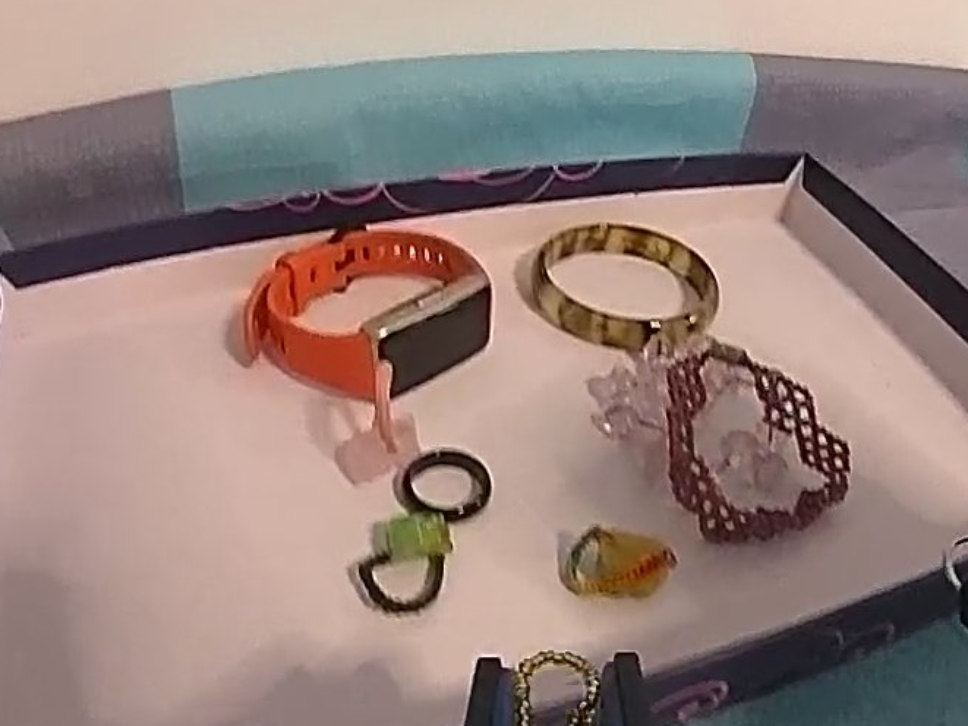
Q: Would the orange smartwatch seen at [440, 330] make it through a 4 cm-wide passage? (yes/no)
A: no
Q: Need depth of the orange smartwatch seen at [440, 330] from the camera.
A: 24.3 cm
Q: Say the depth of the pink charm seen at [391, 442].
A: 21.8 cm
Q: Find the depth of the white tray seen at [179, 634].
A: 18.5 cm
